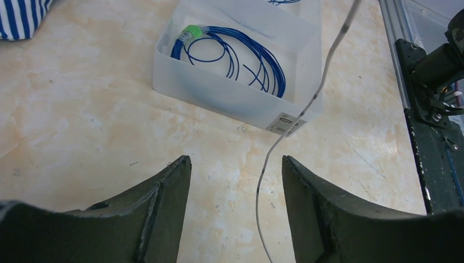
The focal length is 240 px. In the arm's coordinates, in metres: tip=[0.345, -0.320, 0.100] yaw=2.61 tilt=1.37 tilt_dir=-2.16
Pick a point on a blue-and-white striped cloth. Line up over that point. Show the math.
Blue-and-white striped cloth: at (23, 13)
Spot straight below the gripper: (212, 194)
Gap right in the image: about -0.190 m
Gap up in the image: about 0.146 m
Image right, in the arm's axes = (cos(yaw), sin(yaw)) = (cos(2.61), sin(2.61)) = (-0.862, 0.507)
Image up, in the arm's axes = (-sin(yaw), cos(yaw)) = (-0.507, -0.862)
Move = gap right * image right + gap up * image up = -0.190 * (-0.862, 0.507) + 0.146 * (-0.507, -0.862) = (0.090, -0.222) m
Goal = tip + move = (0.345, -0.320) + (0.090, -0.222) = (0.435, -0.542) m
Length of the move = sqrt(0.090^2 + (-0.222)^2) = 0.240 m
Already lined up (within 0.02 m)? 0.240 >= 0.02, so no
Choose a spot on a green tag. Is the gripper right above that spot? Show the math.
Green tag: at (192, 28)
Spot straight below the gripper: (212, 194)
Gap right in the image: about -0.038 m
Gap up in the image: about 0.189 m
Image right, in the arm's axes = (cos(yaw), sin(yaw)) = (cos(2.61), sin(2.61)) = (-0.862, 0.507)
Image up, in the arm's axes = (-sin(yaw), cos(yaw)) = (-0.507, -0.862)
Move = gap right * image right + gap up * image up = -0.038 * (-0.862, 0.507) + 0.189 * (-0.507, -0.862) = (-0.063, -0.182) m
Goal = tip + move = (0.345, -0.320) + (-0.063, -0.182) = (0.282, -0.502) m
Length of the move = sqrt((-0.063)^2 + (-0.182)^2) = 0.193 m
Lined up (within 0.02 m)? 0.193 >= 0.02, so no
